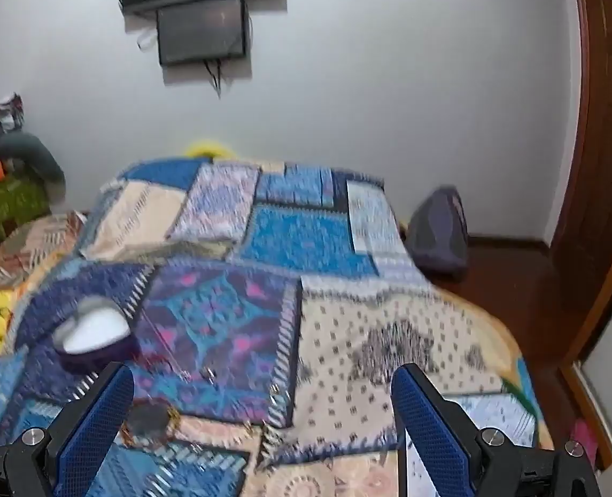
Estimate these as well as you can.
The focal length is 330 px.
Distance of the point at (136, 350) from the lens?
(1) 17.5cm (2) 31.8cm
(2)
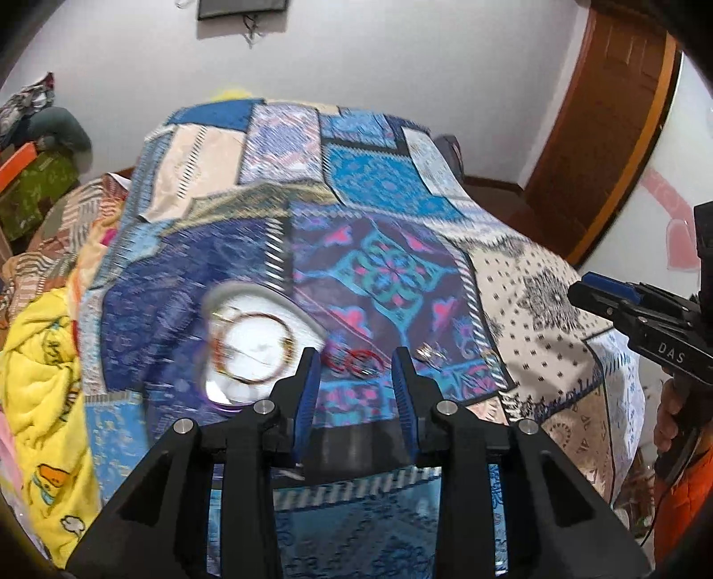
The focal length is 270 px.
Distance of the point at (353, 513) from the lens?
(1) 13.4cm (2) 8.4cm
(1)
